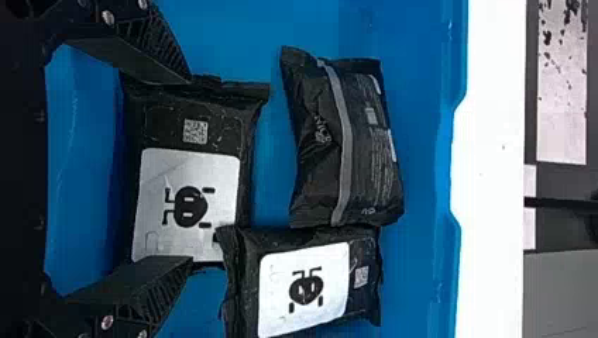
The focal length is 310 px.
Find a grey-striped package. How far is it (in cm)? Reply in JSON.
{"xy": [367, 141], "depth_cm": 21.6}
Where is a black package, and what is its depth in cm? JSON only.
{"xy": [247, 141], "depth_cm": 19.9}
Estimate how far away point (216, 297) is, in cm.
21.7
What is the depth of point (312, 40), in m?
0.253
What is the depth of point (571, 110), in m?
1.644
